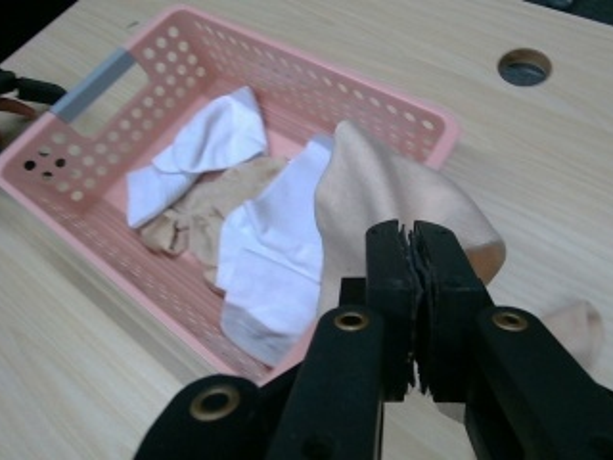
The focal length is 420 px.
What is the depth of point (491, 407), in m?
0.070
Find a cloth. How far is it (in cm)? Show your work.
Position in the image: (221, 138)
Edge pixels: (129, 192), (260, 112)
Apparent size = √((260 - 129)² + (192 - 112)²) = 153 px
Real size ≈ 13.7 cm
Depth = focal length · real size / apparent size = 420 · 13.7 / 153 = 37.6 cm
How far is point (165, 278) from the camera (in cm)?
33.9
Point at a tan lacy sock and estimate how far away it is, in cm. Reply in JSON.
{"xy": [184, 230], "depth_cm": 34.6}
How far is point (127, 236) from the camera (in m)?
0.363
